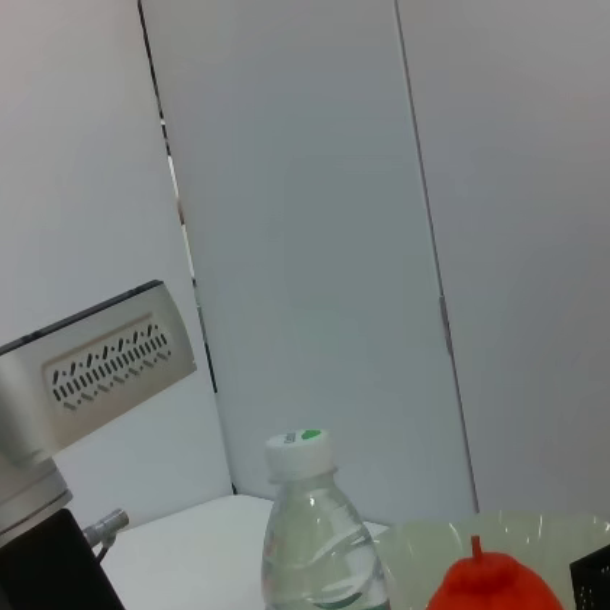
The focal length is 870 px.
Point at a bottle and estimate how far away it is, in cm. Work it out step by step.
Pixel: (328, 609)
Endpoints: (262, 577), (378, 558)
Size in the image = √((378 - 262)² + (577 - 558)²) = 118 px
Actual size ≈ 5.5 cm
Distance = focal length × actual size / size in the image = 870 × 5.5 / 118 = 40.6 cm
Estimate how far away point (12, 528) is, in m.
0.375
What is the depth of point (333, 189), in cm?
78.0
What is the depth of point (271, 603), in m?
0.412
